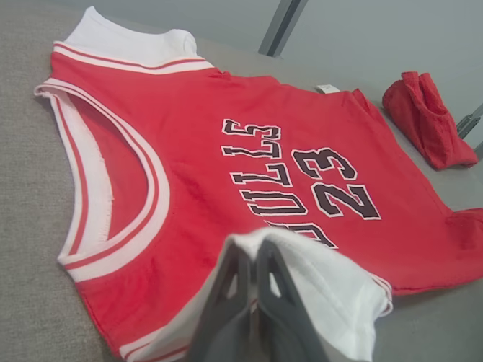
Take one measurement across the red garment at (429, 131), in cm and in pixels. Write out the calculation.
True size ≈ 15.1 cm
Opposite edges: (400, 80), (449, 165)
Size in pixels = √((449 − 400)² + (165 − 80)²) = 98 px
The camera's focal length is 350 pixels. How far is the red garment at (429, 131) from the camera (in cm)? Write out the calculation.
Distance = focal length × true size ÷ size in pixels = 350 × 15.1 ÷ 98 = 53.9 cm
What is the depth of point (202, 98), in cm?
34.3
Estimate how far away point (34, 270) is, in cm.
19.4
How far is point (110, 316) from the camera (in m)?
0.20
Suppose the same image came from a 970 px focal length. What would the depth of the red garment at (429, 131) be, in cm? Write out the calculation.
Distance = focal length × true size ÷ size in pixels = 970 × 15.1 ÷ 98 = 149.5 cm
